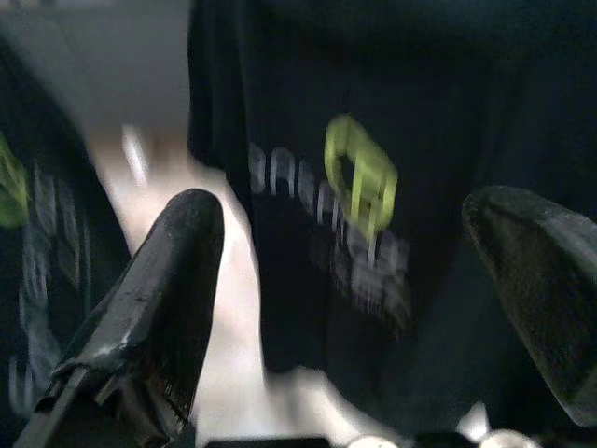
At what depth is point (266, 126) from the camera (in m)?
0.31

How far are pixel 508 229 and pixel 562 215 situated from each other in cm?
1.1

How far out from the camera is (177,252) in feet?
0.23

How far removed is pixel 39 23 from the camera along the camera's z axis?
838 mm

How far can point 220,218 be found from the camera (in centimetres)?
9.5

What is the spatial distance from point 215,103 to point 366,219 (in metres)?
0.19

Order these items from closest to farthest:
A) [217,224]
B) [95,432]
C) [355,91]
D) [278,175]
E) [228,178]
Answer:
[95,432] → [217,224] → [355,91] → [278,175] → [228,178]

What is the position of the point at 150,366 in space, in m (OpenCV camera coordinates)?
(-0.025, 0.024, 0.061)

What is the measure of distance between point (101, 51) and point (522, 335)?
1.04 metres

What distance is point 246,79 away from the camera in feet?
0.98

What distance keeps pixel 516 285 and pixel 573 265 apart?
1.8 cm

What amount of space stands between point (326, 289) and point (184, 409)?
354 millimetres

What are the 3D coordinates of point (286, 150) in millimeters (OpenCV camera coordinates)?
(-12, -59, 319)

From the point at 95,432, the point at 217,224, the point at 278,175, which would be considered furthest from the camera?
the point at 278,175

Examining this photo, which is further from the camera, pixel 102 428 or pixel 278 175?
pixel 278 175

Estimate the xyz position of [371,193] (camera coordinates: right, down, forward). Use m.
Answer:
(0.052, -0.020, 0.277)

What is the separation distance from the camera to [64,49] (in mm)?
875

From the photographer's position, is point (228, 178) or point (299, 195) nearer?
point (299, 195)

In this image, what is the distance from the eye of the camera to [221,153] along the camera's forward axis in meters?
0.41

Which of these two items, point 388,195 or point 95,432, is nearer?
point 95,432

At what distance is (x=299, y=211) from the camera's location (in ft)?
1.20

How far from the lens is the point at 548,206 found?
0.08 metres

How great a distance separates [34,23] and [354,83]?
3.108ft
